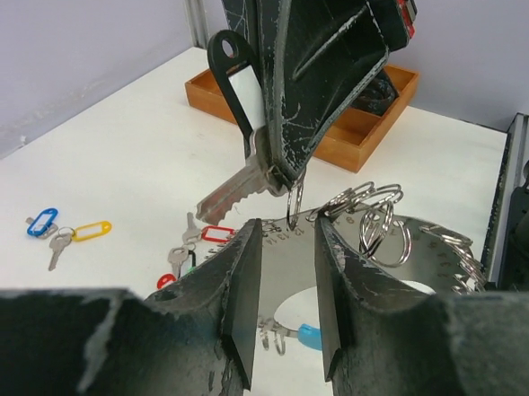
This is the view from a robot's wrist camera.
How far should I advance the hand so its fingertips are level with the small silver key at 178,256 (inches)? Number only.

4.8

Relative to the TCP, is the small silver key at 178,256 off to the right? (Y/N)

N

